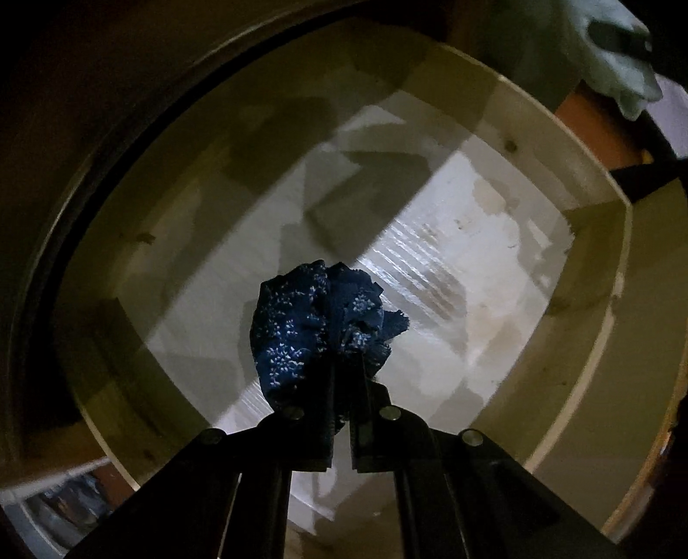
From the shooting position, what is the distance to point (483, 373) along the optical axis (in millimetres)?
177

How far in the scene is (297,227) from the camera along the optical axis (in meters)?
0.20

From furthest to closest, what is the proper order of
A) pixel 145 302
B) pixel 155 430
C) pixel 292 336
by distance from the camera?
1. pixel 145 302
2. pixel 155 430
3. pixel 292 336

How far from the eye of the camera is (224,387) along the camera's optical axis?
187mm

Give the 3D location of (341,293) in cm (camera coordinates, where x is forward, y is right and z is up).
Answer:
(12.0, -0.1, -0.6)

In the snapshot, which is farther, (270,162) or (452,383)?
(270,162)

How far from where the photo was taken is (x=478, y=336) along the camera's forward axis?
0.18m

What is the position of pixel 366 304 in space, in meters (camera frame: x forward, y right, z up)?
(0.120, 0.010, -0.011)

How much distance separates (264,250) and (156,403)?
0.17 metres

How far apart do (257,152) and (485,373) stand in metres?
0.27

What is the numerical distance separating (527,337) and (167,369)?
307 mm

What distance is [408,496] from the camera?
4.6 cm

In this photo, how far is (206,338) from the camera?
0.20 meters

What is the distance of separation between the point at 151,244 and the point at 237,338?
13.2 centimetres

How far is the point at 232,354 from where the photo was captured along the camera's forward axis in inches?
7.57

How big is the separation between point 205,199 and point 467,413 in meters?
0.29

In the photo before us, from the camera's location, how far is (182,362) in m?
0.19

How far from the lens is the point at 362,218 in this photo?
0.20m

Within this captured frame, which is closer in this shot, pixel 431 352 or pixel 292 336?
pixel 292 336

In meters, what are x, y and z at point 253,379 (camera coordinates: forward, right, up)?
(0.189, -0.070, -0.076)

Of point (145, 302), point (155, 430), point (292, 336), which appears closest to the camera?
point (292, 336)

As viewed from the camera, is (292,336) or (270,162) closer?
(292,336)

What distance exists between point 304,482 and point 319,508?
31mm
